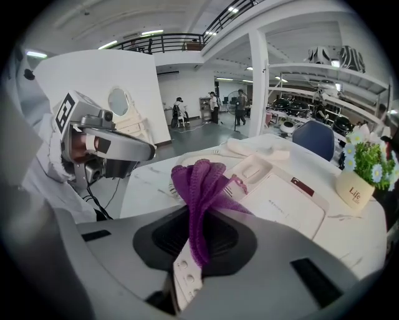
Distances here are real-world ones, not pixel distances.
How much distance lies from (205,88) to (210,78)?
0.618 metres

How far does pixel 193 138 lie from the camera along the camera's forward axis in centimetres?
255.0

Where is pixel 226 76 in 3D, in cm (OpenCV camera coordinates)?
(142.6, -433.6, 394.2)

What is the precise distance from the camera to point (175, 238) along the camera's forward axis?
0.218ft

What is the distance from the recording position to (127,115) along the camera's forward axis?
62.22 inches

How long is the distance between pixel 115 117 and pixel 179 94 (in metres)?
3.316

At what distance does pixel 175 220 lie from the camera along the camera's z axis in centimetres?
6.7

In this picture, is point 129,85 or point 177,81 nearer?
point 129,85

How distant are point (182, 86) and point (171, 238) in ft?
16.716

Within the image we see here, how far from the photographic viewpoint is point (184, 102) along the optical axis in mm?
4166

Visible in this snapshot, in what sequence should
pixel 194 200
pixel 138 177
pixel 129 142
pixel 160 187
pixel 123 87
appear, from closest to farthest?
pixel 194 200 < pixel 129 142 < pixel 160 187 < pixel 138 177 < pixel 123 87

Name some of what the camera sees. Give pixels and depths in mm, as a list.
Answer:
- cloth (199,182): 88 mm

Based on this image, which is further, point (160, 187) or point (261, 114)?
point (261, 114)

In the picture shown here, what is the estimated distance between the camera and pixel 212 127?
11.144 ft

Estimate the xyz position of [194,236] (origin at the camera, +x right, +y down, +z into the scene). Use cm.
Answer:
(-0.4, 7.0, 7.1)

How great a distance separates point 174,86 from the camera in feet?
11.821

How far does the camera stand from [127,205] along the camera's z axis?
0.562 ft

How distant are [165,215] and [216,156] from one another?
0.257 meters
